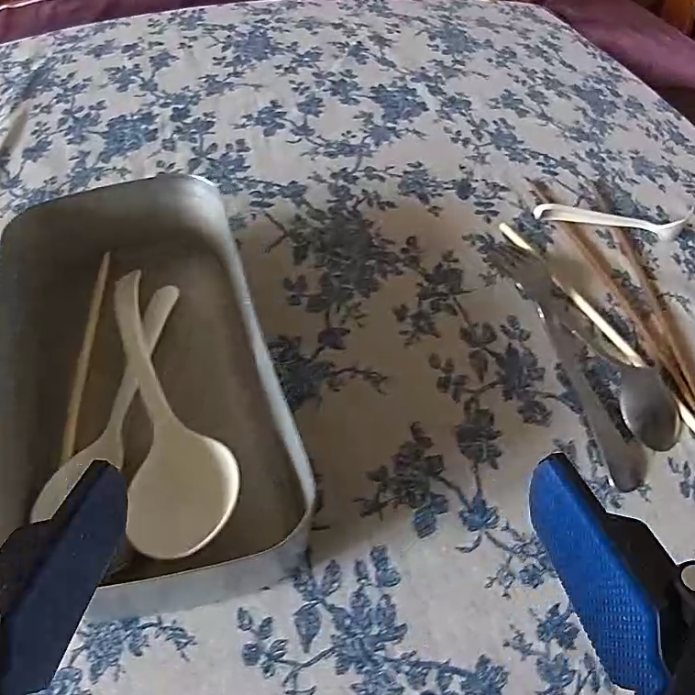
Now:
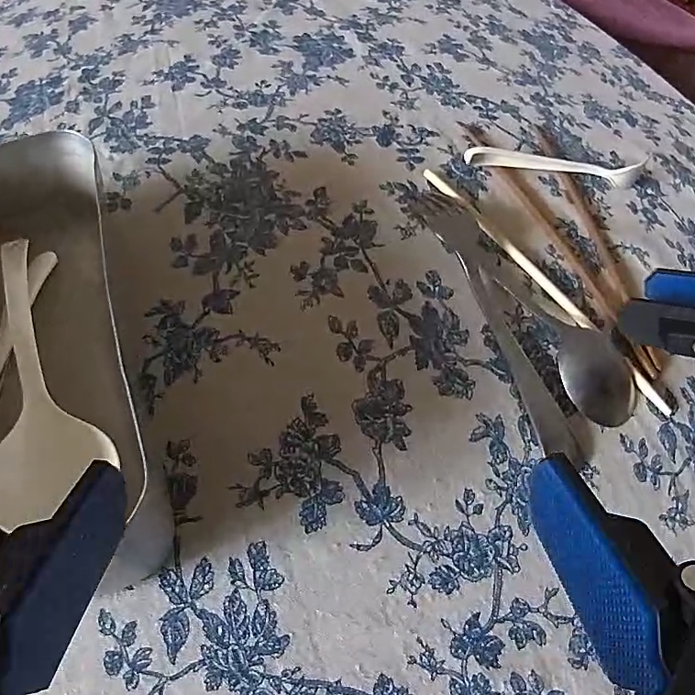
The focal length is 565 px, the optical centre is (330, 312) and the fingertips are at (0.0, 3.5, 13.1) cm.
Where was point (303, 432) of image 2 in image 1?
[413, 453]
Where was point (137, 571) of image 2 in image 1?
[275, 573]
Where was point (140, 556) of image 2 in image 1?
[281, 560]
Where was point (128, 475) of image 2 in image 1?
[261, 489]
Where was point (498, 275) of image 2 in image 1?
[566, 319]
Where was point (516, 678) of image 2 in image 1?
[588, 658]
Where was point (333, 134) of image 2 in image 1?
[417, 186]
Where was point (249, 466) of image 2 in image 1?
[369, 481]
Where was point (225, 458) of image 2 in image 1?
[347, 475]
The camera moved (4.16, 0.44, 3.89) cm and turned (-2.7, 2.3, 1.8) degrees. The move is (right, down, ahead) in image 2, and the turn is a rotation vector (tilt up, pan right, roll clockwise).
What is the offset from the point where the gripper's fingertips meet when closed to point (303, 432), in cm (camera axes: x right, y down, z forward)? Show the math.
In image 1: (413, 453)
Lens distortion: small
With the camera's turn undone = (413, 453) rotated by (2.7, -2.3, -1.8) degrees = (393, 422)
Shift in x = 393 - 303 = 90 px
Pixels from centre = 393 - 330 = 63 px
Depth = (focal length * move right - pixels from centre * move ahead) / shift = (565 * 4.16 - 63 * 3.89) / 90 = (2350.4 - 245.07) / 90 = 2105.33 / 90 = 23.4 cm
Right of the camera = (x - centre x) * depth / focal length = (303 - 330) * 23.4 / 565 = -1.1 cm
Down from the camera = (y - centre y) * depth / focal length = (432 - 312) * 23.4 / 565 = 5.0 cm
From the fingertips = (right, down, depth) - fingertips = (-1.1, 5.0, 23.4) - (0.0, 3.5, 13.1) = (-1.1, 1.5, 10.3) cm
Would the fingertips close on that exact spot? no
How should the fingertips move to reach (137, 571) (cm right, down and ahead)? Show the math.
In image 1: (275, 573)
Lens distortion: too large to triangulate
Depth: about 17.3 cm
Right of the camera: about -6.7 cm
Down from the camera: about 9.0 cm
From the fingertips = (right, down, depth) - fingertips = (-6.7, 9.0, 17.3) - (0.0, 3.5, 13.1) = (-6.7, 5.5, 4.2) cm
Would the fingertips close on that exact spot? no
